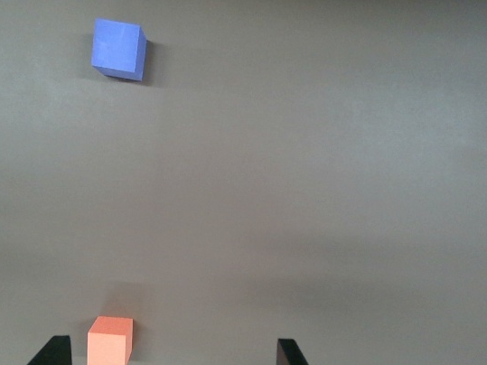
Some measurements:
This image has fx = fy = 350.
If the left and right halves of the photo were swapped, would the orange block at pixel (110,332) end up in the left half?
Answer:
no
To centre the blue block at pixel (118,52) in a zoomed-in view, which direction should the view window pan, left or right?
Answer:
left
